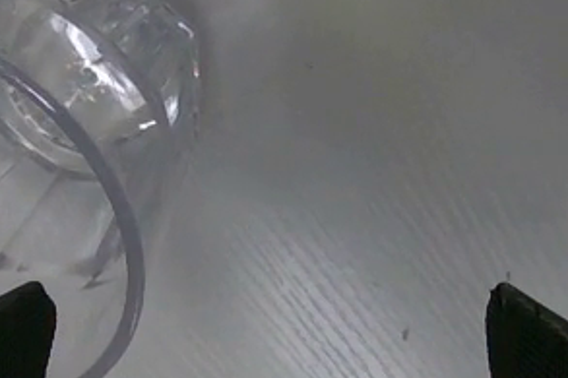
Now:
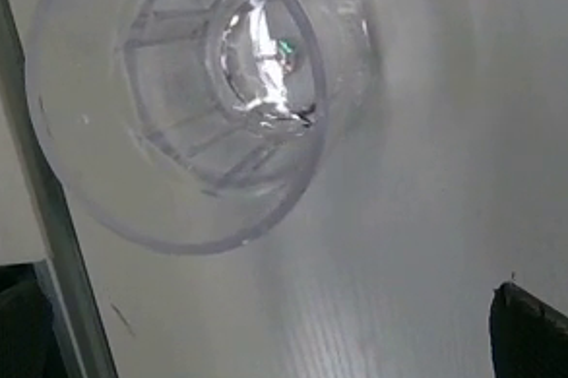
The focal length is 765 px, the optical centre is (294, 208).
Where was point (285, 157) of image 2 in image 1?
out of view
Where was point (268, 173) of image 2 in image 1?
out of view
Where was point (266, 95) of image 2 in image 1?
out of view
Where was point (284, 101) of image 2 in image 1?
out of view
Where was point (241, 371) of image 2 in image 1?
out of view
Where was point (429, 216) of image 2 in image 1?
out of view
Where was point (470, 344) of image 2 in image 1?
out of view
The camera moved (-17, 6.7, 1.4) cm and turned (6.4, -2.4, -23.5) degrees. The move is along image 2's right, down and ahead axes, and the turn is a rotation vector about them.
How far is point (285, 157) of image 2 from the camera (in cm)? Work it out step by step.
In image 1: out of view, so can't triangulate
Estimated depth ≈ 27.8 cm
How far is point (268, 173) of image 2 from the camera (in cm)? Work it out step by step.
In image 1: out of view, so can't triangulate
Estimated depth ≈ 28.2 cm
